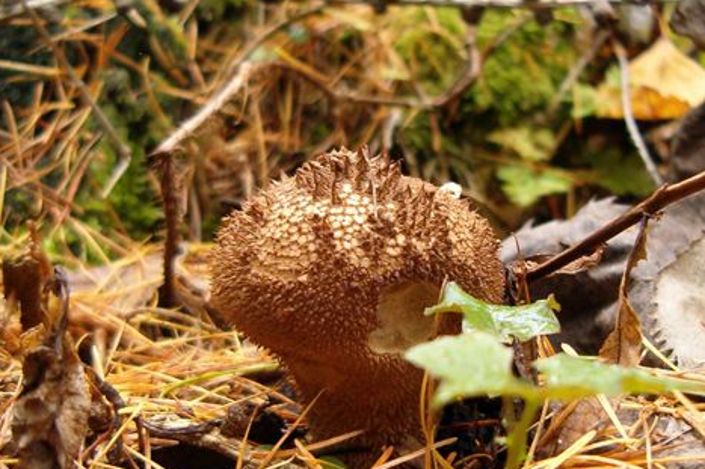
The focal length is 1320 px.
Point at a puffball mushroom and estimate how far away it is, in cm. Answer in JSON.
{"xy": [350, 288], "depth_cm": 21.7}
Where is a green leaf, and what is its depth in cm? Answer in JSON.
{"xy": [601, 379], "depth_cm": 17.6}
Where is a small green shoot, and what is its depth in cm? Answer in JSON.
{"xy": [497, 377], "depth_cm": 17.5}
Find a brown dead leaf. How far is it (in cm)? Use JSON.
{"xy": [50, 385], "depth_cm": 20.8}
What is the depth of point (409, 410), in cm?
23.7
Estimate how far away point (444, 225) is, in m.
0.22
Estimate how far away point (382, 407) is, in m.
0.23
